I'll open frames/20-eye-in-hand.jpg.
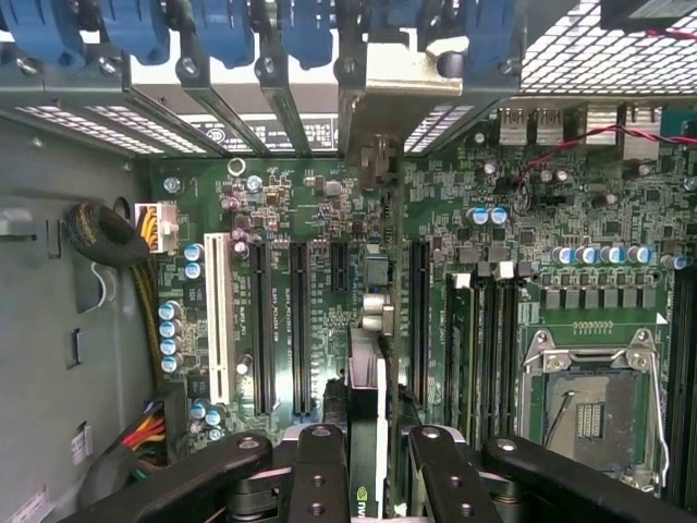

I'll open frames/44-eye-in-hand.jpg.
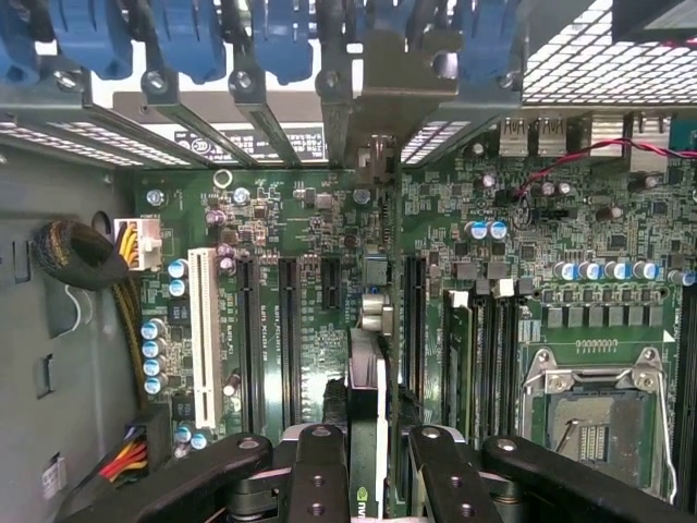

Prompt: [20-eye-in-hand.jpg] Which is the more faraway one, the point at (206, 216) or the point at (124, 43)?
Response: The point at (206, 216) is more distant.

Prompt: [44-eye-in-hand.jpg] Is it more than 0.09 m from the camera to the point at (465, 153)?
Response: yes

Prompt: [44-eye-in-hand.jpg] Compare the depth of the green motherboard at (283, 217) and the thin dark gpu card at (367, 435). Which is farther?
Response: The green motherboard is more distant.

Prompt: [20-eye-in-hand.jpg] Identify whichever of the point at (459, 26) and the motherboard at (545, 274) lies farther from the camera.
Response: It's the motherboard at (545, 274).

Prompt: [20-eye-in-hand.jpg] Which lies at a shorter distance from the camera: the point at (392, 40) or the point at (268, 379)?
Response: The point at (392, 40) is nearer.

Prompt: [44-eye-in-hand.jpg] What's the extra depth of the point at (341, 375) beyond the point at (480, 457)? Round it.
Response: Just about 0.12 m.

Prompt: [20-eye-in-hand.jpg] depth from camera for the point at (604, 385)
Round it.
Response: About 0.23 m.

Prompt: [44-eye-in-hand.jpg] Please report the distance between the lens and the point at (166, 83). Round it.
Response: It's 0.10 m away.

